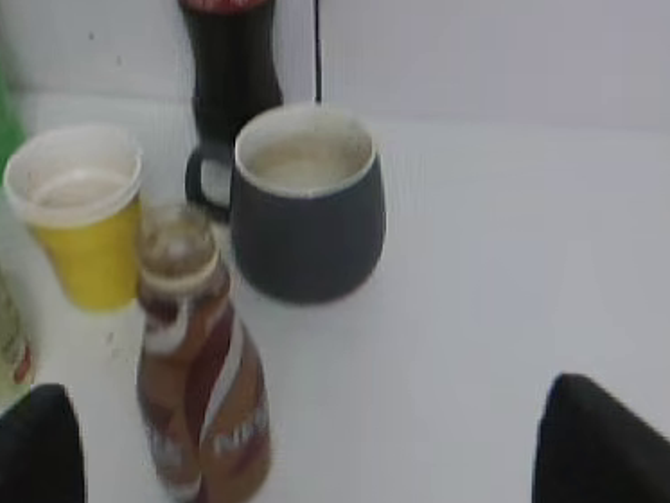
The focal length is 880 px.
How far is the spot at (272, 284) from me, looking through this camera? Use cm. 48.5
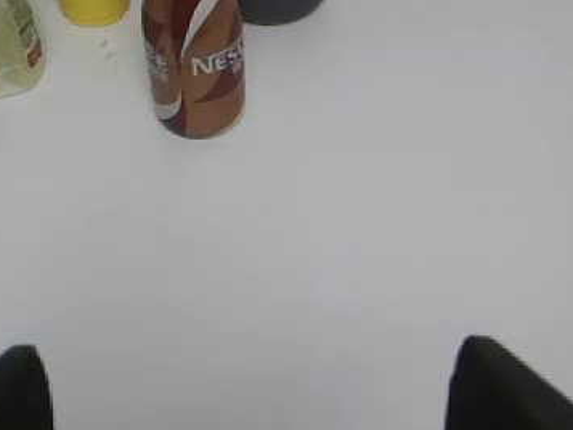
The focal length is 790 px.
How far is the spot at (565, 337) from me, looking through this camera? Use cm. 38.3
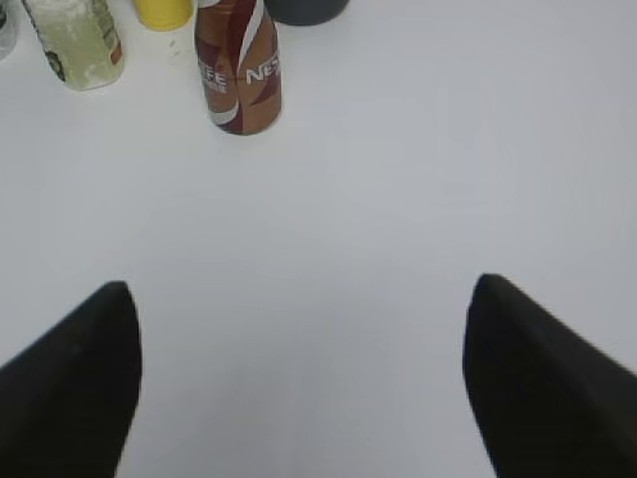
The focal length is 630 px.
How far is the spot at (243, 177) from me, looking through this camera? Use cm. 43.0
